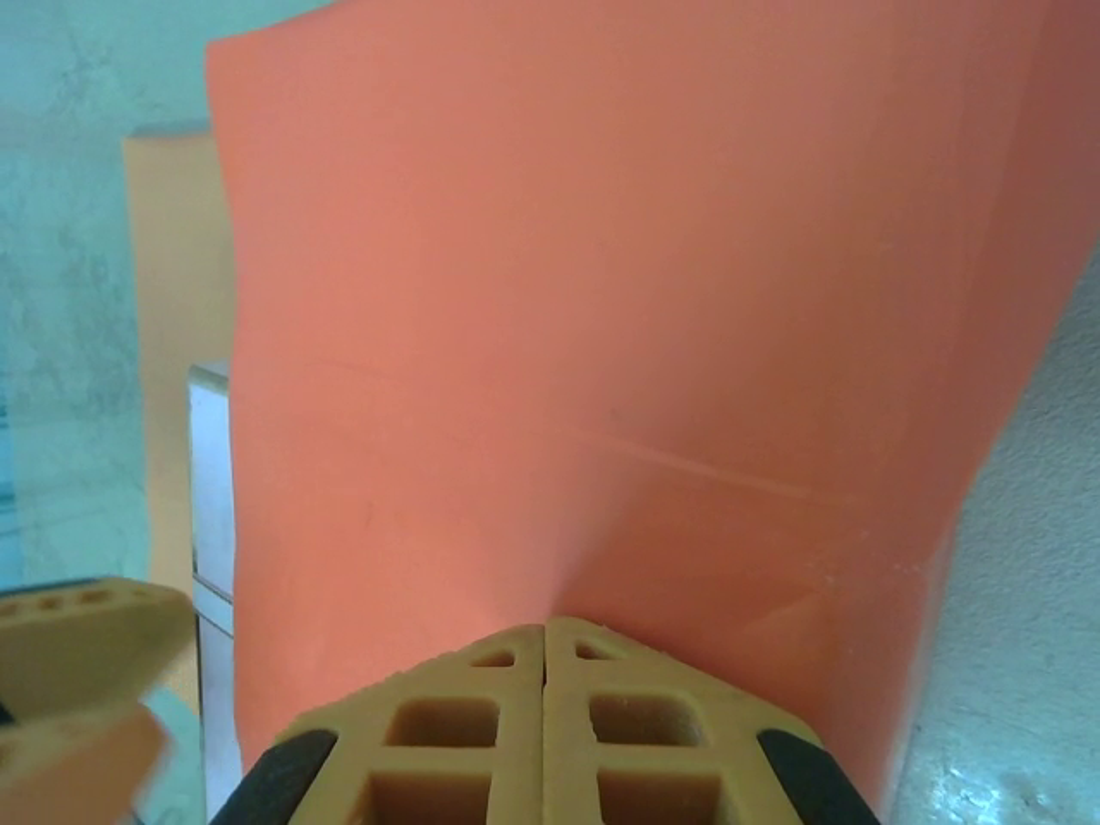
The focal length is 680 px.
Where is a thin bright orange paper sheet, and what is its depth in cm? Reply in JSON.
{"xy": [647, 318], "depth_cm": 9.0}
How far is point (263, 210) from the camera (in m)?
0.128
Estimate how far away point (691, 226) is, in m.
0.087
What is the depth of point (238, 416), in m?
0.139
